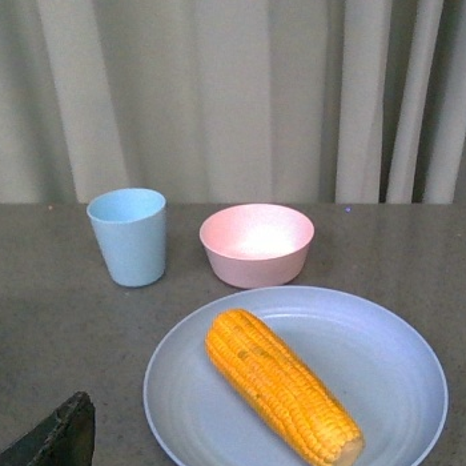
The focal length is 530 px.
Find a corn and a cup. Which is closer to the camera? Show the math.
Corn: at (257, 362), depth ≈ 38.5 cm
Cup: at (127, 258), depth ≈ 52.4 cm
Depths: 38.5 < 52.4
Closer to the camera: corn
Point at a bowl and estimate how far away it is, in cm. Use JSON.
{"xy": [257, 242], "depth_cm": 60.1}
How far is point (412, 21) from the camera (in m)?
0.594
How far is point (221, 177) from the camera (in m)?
0.705
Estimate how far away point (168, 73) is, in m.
0.648
